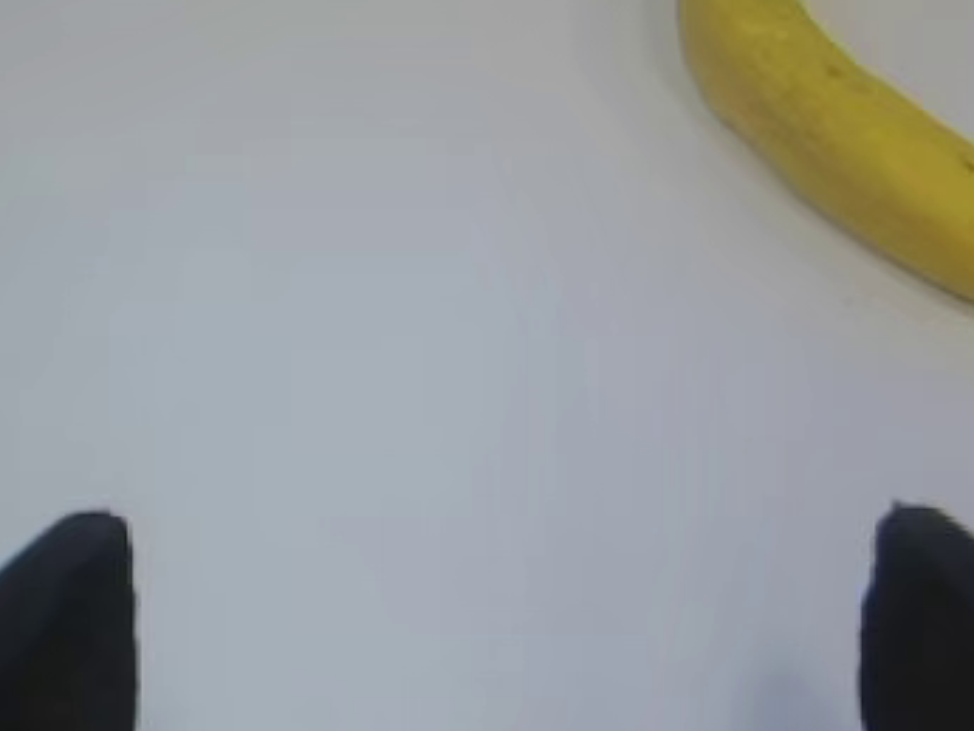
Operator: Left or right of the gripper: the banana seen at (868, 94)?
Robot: Right
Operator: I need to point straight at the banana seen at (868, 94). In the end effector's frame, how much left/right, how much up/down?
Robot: Right: 114 millimeters, down: 32 millimeters
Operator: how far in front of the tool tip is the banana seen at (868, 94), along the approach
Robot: Approx. 306 millimeters
